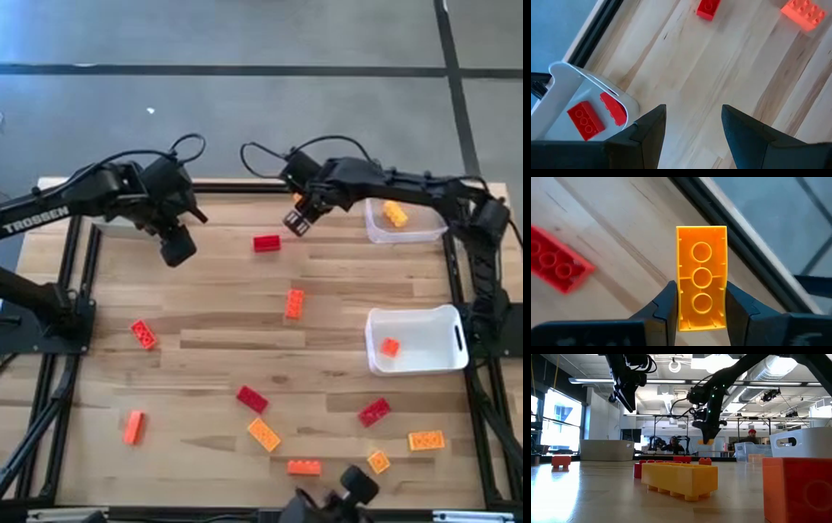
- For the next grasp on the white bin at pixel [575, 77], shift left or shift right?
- Left
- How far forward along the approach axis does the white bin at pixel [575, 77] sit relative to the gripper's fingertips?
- 155 mm
